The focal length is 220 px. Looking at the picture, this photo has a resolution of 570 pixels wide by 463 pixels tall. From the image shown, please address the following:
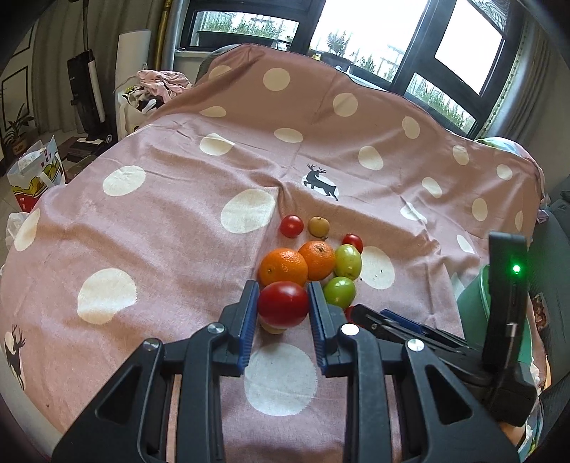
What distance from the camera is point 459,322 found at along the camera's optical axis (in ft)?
0.646

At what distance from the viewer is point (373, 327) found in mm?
147

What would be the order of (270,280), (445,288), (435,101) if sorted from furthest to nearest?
(435,101) → (445,288) → (270,280)

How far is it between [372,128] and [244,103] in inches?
12.78

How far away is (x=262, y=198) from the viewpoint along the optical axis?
0.836ft

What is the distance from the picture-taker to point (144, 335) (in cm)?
12.7

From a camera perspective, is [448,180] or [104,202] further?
[448,180]

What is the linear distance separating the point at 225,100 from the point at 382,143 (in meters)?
0.403

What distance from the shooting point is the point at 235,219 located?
23.8cm

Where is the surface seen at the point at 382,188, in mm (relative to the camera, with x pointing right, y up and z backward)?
(197, 91, -411)

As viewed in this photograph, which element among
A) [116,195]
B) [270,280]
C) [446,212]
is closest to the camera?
[270,280]

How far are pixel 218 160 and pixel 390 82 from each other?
1.145 meters

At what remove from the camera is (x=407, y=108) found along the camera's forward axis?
0.467 meters

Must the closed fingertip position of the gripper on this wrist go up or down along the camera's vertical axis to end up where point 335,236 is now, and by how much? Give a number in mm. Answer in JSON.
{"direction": "up", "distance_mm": 30}

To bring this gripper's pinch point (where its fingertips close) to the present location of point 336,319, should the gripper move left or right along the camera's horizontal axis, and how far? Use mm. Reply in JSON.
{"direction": "right", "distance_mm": 22}

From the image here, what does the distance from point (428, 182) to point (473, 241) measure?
0.204 m

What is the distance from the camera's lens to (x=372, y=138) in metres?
0.470

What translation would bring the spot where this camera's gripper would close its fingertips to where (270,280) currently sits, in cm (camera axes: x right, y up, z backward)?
(-1.3, -0.6, -5.7)

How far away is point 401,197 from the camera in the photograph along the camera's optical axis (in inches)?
16.23

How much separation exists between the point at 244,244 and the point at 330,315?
13.4 centimetres

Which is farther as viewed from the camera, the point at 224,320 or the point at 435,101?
the point at 435,101

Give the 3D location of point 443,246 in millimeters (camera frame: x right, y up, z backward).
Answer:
(309, -27, -347)

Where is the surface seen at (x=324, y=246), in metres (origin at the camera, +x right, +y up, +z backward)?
(0.040, -0.014, -0.223)

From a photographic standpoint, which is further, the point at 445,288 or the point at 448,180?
the point at 448,180

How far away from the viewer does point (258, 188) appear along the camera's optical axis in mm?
265

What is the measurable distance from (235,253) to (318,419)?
0.553ft

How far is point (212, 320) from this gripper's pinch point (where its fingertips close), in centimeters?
6.8
